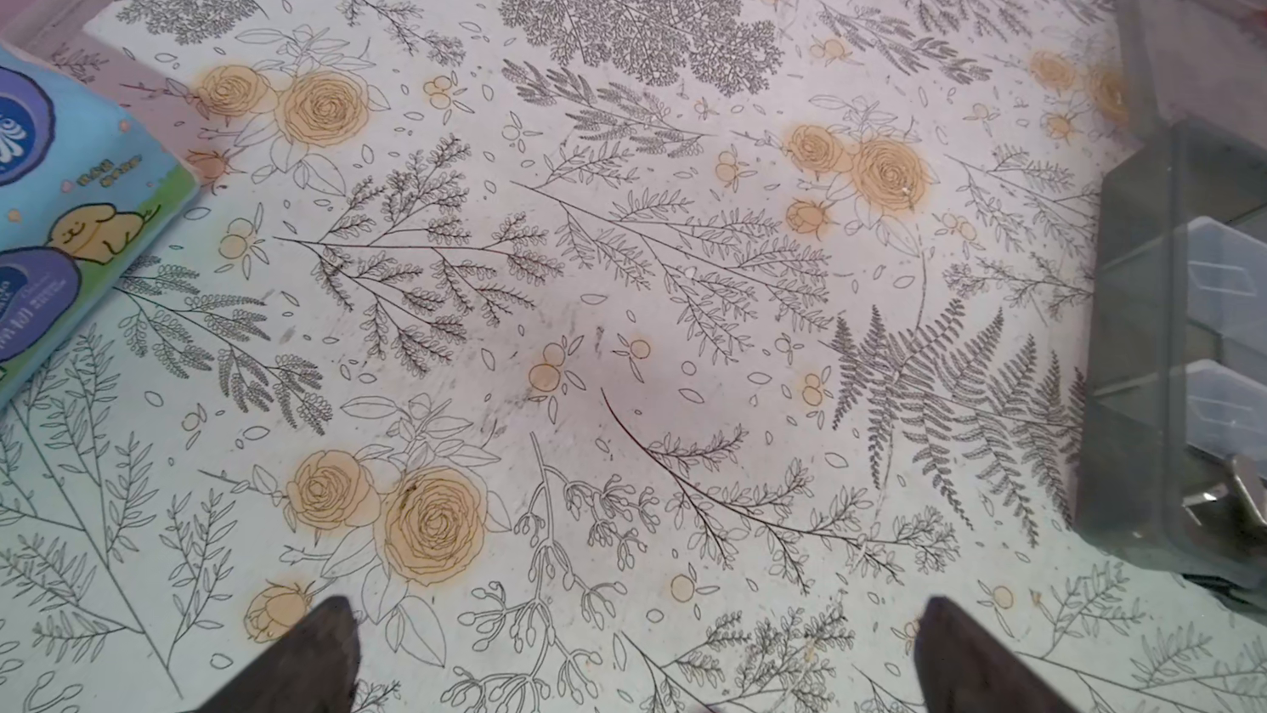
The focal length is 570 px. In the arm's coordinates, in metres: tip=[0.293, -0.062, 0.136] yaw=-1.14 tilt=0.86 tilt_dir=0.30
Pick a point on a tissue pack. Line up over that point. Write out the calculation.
Tissue pack: pixel (14, 186)
Where the gripper would land: (580, 587)
Error right in the picture ≈ -0.184 m
Error up in the picture ≈ 0.111 m
Picture right, in the arm's axes = (cos(yaw), sin(yaw)) = (cos(-1.14), sin(-1.14)) = (0.418, -0.909)
Picture up, in the arm's axes = (-sin(yaw), cos(yaw)) = (0.909, 0.418)
Move = error right · picture right + error up · picture up = -0.184 · (0.418, -0.909) + 0.111 · (0.909, 0.418) = (0.024, 0.214) m
New position = tip + move = (0.293, -0.062) + (0.024, 0.214) = (0.317, 0.152) m
Length of the move = √(0.024² + 0.214²) = 0.215 m
Lined up before moving (within 0.02 m)? 0.215 ≥ 0.02, so no
